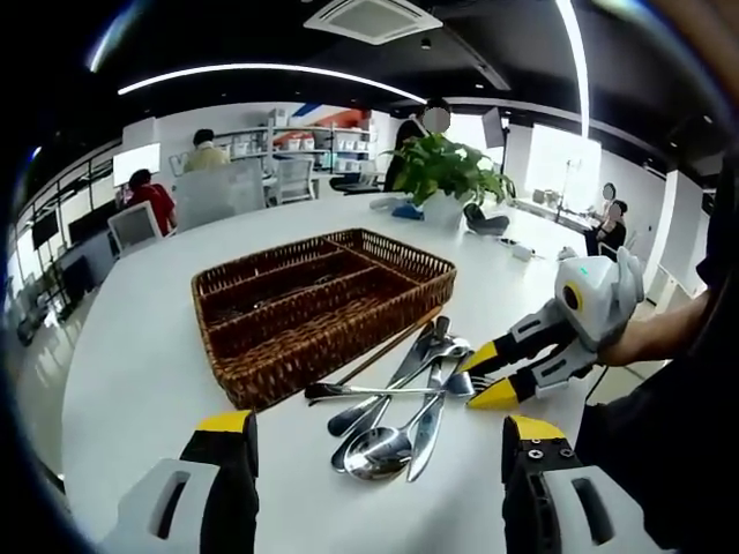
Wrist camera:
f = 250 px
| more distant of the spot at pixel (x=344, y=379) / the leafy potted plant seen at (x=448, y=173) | The leafy potted plant seen at (x=448, y=173). |
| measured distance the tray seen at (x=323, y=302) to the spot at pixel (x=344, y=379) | 11 centimeters. |
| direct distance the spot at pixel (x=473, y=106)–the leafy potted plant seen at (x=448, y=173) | 458 centimeters. |
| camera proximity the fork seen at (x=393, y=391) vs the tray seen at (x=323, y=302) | The fork. |
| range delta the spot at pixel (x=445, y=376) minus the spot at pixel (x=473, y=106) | -312 centimeters. |
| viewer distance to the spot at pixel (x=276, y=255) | 40 centimeters. |
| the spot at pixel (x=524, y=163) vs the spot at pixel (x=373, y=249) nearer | The spot at pixel (x=373, y=249). |
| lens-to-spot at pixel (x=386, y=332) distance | 29 centimeters. |
